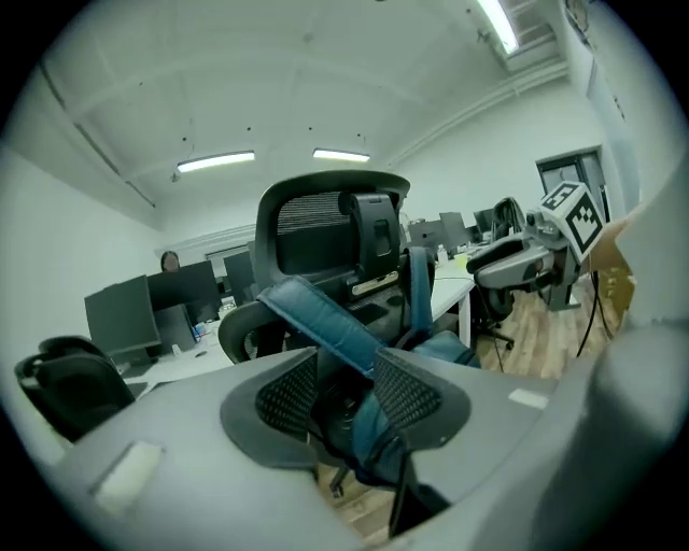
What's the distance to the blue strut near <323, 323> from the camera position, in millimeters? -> roughly 212 millimeters
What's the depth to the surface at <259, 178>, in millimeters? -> roughly 2797 millimeters
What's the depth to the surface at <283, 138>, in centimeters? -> roughly 211.9 centimeters
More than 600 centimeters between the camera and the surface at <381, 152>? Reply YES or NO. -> NO
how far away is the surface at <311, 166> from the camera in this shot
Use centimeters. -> roughly 299.1 centimeters
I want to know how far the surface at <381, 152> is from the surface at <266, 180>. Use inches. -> roughly 102.3 inches
